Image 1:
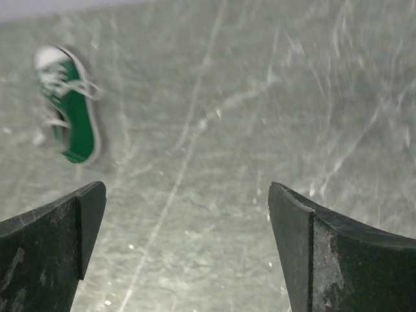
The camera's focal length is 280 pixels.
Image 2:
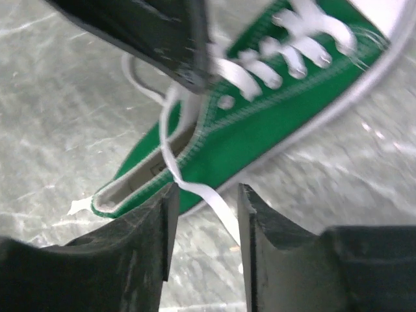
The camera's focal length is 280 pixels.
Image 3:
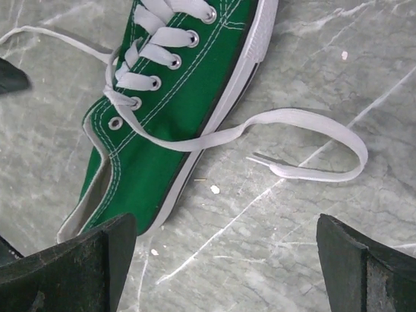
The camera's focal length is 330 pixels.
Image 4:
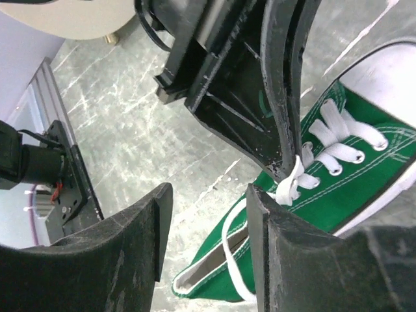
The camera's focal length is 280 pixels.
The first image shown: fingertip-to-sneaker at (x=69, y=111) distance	0.412 m
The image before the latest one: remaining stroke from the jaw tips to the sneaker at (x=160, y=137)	0.081 m
